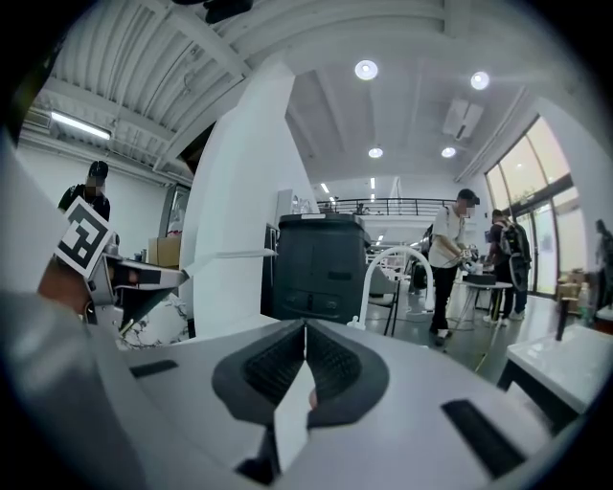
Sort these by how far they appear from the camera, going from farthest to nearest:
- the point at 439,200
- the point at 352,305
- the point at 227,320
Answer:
the point at 439,200 > the point at 352,305 > the point at 227,320

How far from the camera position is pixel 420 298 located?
2.70 metres

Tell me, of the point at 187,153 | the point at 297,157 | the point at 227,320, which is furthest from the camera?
the point at 297,157

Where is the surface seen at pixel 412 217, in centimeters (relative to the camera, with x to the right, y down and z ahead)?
(389.5, -108.7, 464.9)

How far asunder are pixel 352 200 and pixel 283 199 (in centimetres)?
432.0

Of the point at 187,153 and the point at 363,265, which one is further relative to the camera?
the point at 187,153

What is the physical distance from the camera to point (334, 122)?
151.72 inches

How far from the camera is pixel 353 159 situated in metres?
5.06

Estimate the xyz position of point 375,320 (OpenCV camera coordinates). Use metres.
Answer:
(0.954, 1.027, 1.789)

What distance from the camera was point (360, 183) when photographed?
547.3 cm

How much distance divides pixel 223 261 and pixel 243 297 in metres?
0.19

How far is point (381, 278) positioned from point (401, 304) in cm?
193.4

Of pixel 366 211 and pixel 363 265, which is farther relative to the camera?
pixel 366 211

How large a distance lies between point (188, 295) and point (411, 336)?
2.28 meters

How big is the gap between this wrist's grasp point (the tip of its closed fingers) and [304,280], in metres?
0.68

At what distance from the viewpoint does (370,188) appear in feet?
18.05

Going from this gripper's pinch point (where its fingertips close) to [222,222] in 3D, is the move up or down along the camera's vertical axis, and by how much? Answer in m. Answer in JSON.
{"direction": "up", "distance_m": 0.142}

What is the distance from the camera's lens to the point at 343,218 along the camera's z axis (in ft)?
2.33

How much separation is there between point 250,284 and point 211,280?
0.17 meters

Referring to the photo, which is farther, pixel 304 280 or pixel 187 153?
pixel 187 153

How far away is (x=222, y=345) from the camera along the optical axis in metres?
0.06

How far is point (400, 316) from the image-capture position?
6.046 feet

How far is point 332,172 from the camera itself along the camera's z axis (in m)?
5.71

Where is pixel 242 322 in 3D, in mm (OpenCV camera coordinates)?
(-276, 321, 546)

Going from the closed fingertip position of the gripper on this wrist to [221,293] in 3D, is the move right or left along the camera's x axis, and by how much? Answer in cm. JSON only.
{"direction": "left", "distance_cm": 31.0}

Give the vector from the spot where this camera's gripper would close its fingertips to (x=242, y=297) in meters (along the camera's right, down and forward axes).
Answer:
(-0.269, 0.162, 0.462)

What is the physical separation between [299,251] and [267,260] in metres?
0.42
